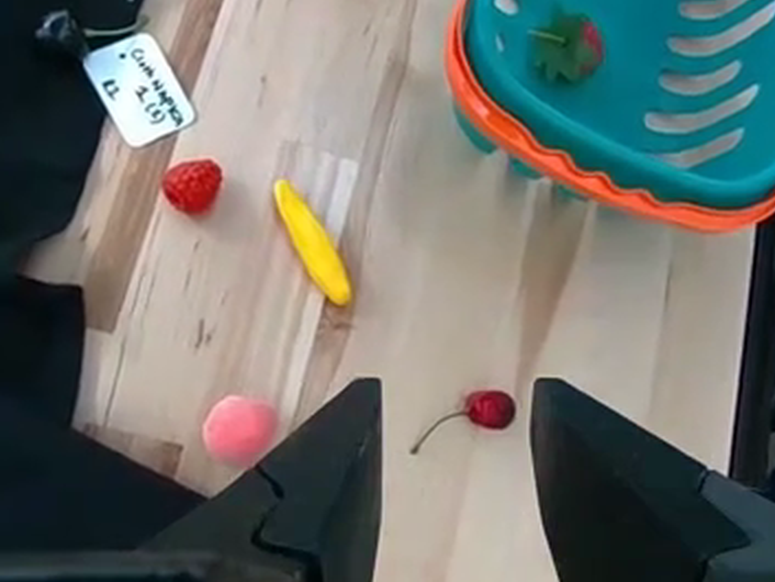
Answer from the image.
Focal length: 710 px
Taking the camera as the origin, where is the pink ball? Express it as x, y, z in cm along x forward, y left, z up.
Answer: 30.6, 7.0, -5.7
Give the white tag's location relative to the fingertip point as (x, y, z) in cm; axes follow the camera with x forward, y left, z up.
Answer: 23.1, 14.1, 12.2
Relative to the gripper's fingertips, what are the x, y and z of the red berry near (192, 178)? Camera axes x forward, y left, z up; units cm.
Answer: 21.6, 10.7, 7.1
